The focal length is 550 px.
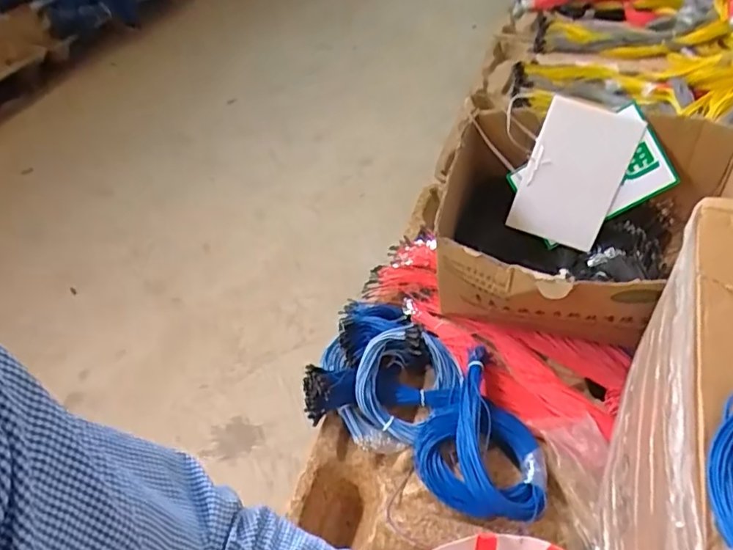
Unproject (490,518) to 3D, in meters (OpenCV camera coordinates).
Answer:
(0.213, 0.420, 0.952)

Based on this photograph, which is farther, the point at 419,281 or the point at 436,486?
the point at 419,281

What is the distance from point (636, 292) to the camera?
914mm

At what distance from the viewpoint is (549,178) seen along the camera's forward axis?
1.220m

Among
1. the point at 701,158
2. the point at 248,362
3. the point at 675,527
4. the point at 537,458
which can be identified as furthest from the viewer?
the point at 248,362

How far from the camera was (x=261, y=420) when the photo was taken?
1211 millimetres

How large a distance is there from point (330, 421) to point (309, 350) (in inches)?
13.70

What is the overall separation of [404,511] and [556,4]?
241.4 centimetres

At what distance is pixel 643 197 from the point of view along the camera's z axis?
1.199 m

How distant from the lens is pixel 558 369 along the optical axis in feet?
3.808

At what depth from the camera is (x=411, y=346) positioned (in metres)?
1.136

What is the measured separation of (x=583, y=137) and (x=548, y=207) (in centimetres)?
16.3

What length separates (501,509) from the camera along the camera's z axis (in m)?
0.931

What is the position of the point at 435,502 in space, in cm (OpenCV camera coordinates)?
(12.3, 40.4, 98.0)

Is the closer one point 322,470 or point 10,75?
point 322,470

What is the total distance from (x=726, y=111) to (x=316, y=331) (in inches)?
50.41

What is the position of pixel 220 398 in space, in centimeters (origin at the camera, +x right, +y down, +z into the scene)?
(-32.8, 27.8, 124.4)

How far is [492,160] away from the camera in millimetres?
1226

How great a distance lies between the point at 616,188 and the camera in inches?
47.19

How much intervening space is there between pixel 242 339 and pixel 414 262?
1.498ft

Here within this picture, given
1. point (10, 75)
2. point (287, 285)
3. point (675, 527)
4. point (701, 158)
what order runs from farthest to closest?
1. point (10, 75)
2. point (287, 285)
3. point (701, 158)
4. point (675, 527)

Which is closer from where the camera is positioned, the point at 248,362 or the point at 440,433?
the point at 440,433

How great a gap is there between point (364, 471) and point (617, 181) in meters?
0.805
